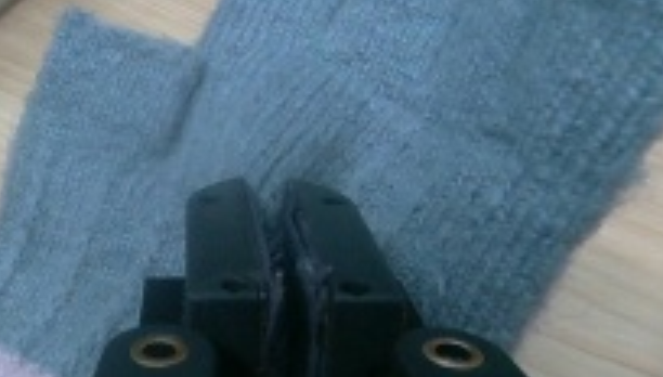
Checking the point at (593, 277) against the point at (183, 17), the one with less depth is the point at (593, 277).
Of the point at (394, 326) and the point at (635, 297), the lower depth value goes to the point at (394, 326).
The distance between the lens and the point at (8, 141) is 0.26 metres.
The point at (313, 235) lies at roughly 0.09 metres from the camera.
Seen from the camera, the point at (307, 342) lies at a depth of 0.08 metres.
